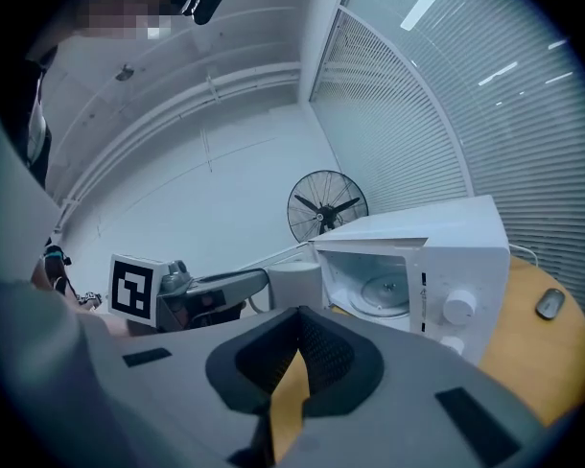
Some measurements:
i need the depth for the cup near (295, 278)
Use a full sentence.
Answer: Relative to the camera, the cup near (295, 278) sits at a depth of 0.18 m.
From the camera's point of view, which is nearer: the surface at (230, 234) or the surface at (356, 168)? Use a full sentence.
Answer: Looking at the surface at (230, 234) and the surface at (356, 168), the camera sits closer to the surface at (356, 168).
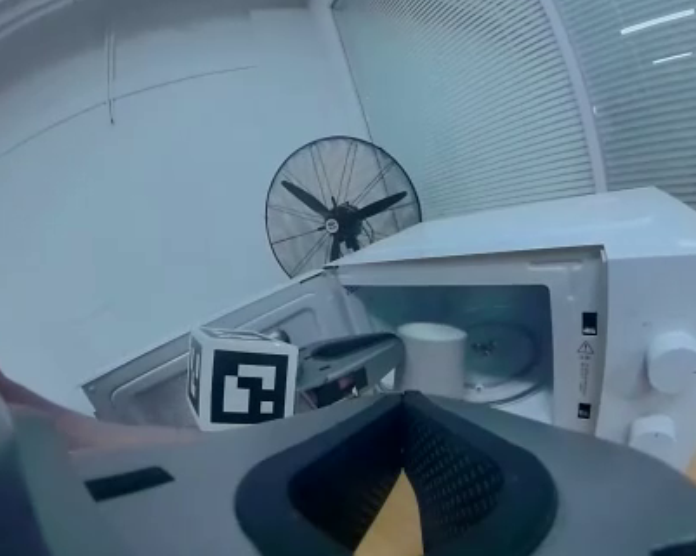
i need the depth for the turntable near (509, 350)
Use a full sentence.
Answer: Relative to the camera, the turntable near (509, 350) sits at a depth of 0.36 m.
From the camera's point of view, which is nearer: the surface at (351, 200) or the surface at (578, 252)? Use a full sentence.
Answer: Looking at the surface at (351, 200) and the surface at (578, 252), the camera sits closer to the surface at (578, 252).
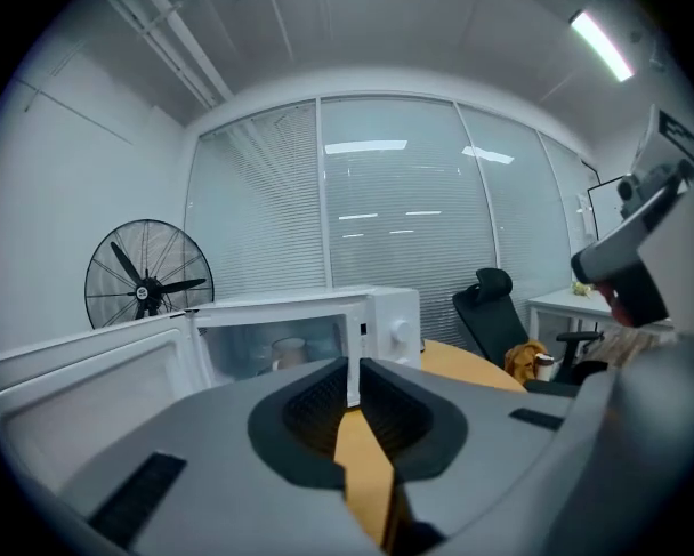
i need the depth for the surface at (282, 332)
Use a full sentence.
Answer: Relative to the camera, the surface at (282, 332) sits at a depth of 0.54 m.
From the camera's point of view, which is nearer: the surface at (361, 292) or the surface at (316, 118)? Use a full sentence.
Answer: Looking at the surface at (361, 292) and the surface at (316, 118), the camera sits closer to the surface at (361, 292).
